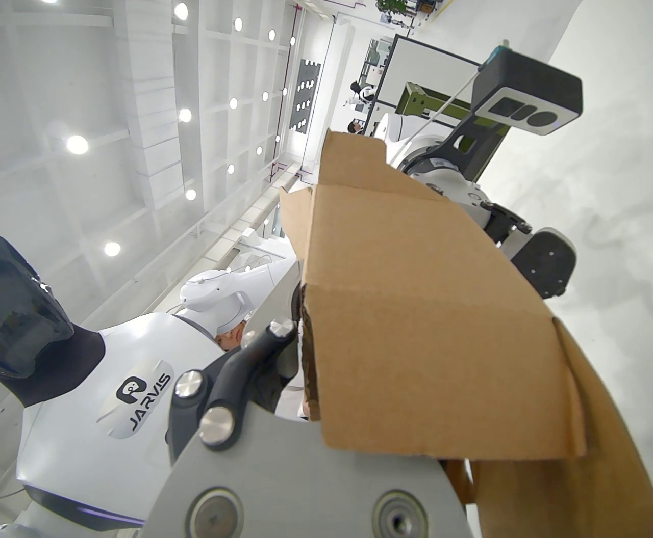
**Question:** what is distance between the carton at 418,326 and the spot at 242,92
A. 9.5 m
B. 6.2 m
**Answer:** B.

**Question:** Guess how far the spot at 127,300 is from the lens.
A. 6.4 m
B. 4.2 m
**Answer:** B.

**Question:** Based on this photo, what's the distance between the spot at 218,218 and the spot at 523,302?
A. 6.4 m
B. 3.5 m
C. 1.9 m
D. 11.8 m
**Answer:** A.

**Question:** Depth estimate for the spot at 75,338, please. In metres, please.
**Answer:** 0.4 m.

**Question:** What's the depth to the spot at 123,65?
A. 6.2 m
B. 3.2 m
C. 1.7 m
D. 0.9 m
**Answer:** B.

**Question:** Could you work out the distance between the spot at 123,65 and the spot at 75,338?
A. 1.9 m
B. 3.0 m
C. 4.7 m
**Answer:** C.

**Question:** For this image, determine the depth of the spot at 82,98.
A. 1.9 m
B. 3.0 m
C. 1.2 m
D. 0.8 m
**Answer:** B.

